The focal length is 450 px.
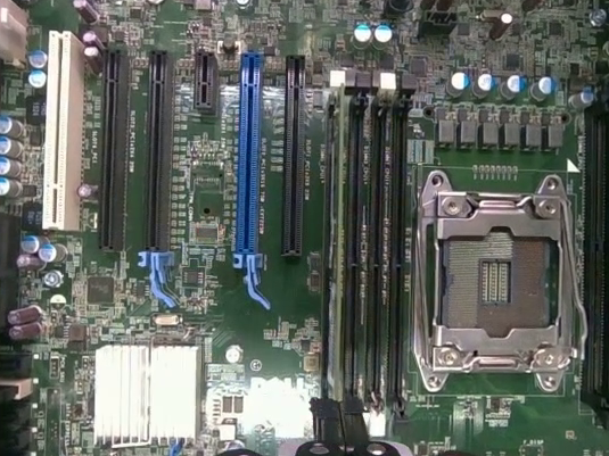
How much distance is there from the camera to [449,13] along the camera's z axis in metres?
0.20

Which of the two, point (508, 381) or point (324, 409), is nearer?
point (324, 409)

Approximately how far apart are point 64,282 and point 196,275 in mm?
60

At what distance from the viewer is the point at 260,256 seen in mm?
202

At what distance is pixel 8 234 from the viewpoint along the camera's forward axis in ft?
0.64

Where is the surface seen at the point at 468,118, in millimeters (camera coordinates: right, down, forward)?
(78, -52, 212)

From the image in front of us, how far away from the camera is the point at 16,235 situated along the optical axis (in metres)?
0.20

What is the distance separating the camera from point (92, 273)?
20.6cm

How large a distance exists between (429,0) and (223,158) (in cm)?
11.9

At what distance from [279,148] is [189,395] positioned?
11.8 cm

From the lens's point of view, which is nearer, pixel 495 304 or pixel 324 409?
pixel 324 409

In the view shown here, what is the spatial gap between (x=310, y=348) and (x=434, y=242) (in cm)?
7.5

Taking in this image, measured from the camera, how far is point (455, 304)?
205 millimetres

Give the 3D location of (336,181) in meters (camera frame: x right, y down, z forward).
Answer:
(0.015, -0.021, 0.207)

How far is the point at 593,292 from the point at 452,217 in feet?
0.25

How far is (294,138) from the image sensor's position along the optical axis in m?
0.21

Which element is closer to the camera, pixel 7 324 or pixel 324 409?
pixel 324 409

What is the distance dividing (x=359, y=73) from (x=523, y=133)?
8.5 centimetres

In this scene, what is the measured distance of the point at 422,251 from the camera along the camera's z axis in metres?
0.21

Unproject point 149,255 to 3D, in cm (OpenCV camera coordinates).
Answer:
(-6.7, 1.2, 19.4)

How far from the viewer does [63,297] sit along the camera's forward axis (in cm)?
20.5
